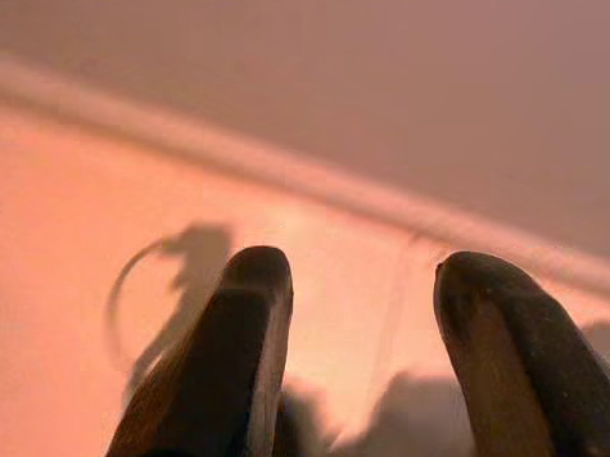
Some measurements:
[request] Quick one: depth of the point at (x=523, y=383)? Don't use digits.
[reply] Sixty-five millimetres.
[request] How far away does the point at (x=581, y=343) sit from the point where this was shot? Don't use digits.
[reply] Sixty-eight millimetres.
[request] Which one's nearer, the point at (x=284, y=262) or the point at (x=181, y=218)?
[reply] The point at (x=284, y=262).
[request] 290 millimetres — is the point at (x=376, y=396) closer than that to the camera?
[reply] No.
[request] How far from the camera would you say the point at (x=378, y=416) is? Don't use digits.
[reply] Six hundred forty-four millimetres.
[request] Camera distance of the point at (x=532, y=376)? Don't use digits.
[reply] Sixty-four millimetres.
